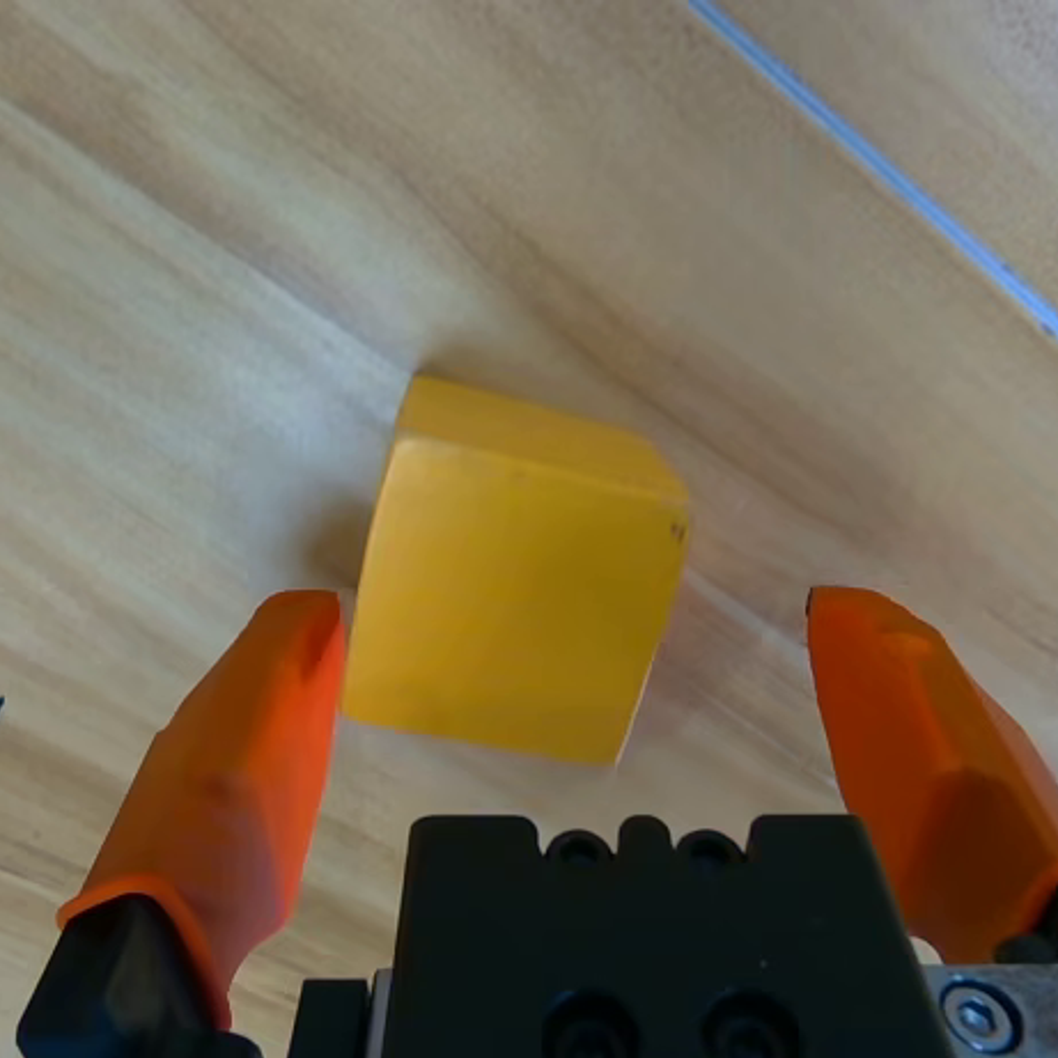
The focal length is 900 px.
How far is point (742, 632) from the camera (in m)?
0.161
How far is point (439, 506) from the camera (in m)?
0.110
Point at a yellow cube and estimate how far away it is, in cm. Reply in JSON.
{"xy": [519, 602], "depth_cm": 11.4}
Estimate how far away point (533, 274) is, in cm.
13.7
